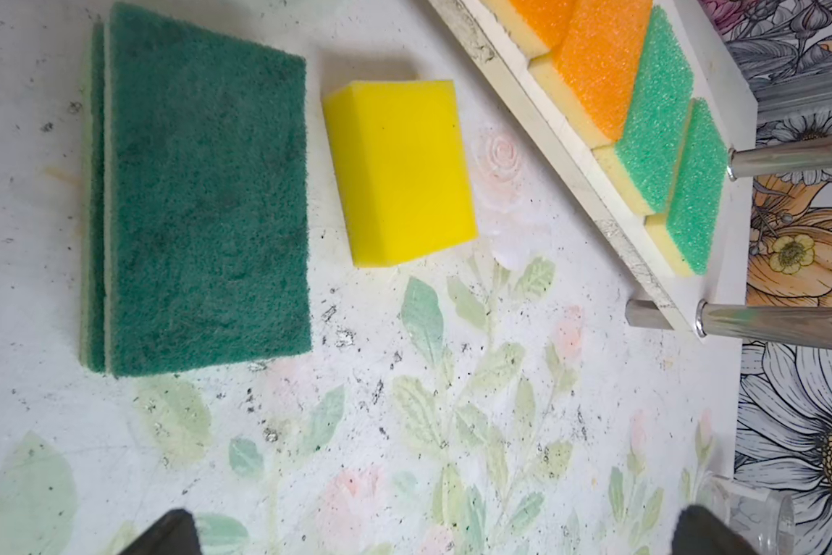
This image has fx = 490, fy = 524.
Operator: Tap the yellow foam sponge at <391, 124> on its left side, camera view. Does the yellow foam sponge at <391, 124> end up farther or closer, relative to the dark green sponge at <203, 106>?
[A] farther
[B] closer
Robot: [A] farther
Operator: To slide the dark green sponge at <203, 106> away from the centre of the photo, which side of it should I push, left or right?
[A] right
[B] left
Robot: [A] right
